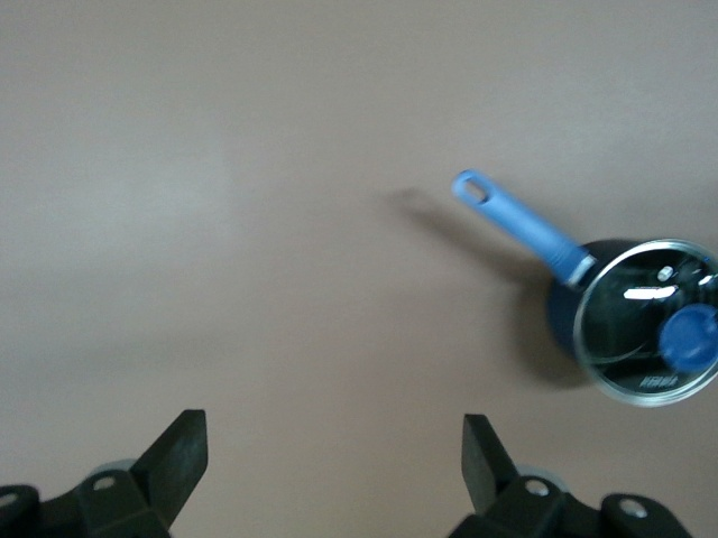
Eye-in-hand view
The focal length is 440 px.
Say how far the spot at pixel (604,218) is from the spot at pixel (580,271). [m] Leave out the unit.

0.113

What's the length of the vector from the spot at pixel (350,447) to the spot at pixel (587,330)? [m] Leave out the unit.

0.313

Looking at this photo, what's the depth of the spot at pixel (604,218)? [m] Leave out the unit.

0.508

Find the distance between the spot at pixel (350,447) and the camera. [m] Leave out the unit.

0.543

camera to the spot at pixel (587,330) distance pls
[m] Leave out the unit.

0.476

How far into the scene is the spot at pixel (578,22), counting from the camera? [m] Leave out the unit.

0.475

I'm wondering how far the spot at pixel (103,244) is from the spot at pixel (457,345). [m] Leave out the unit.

0.431

